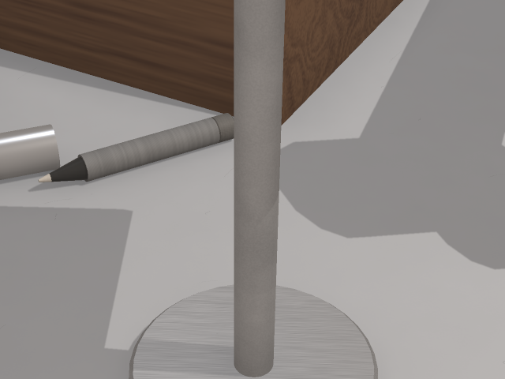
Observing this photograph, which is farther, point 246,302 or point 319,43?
point 319,43

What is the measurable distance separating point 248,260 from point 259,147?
56mm

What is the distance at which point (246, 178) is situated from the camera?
383 millimetres

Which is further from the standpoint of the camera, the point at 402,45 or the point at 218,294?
the point at 402,45

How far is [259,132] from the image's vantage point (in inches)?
14.55

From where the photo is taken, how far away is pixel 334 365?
17.78 inches

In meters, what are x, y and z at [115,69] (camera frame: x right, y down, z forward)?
(-0.092, -0.081, 0.670)

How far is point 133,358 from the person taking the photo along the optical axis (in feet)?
1.491

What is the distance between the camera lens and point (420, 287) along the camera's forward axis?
50.8cm

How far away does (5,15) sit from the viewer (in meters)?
0.694

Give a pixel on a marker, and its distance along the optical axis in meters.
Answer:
(145,150), 0.585 meters

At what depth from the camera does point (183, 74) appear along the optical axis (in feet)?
2.111

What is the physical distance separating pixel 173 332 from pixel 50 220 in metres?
0.121

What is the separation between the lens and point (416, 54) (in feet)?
2.339

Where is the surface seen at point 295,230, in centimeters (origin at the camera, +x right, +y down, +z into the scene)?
(2.4, 2.3, 54.5)

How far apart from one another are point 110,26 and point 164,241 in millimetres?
183

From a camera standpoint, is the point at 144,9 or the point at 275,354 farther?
the point at 144,9

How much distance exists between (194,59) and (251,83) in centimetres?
28.0
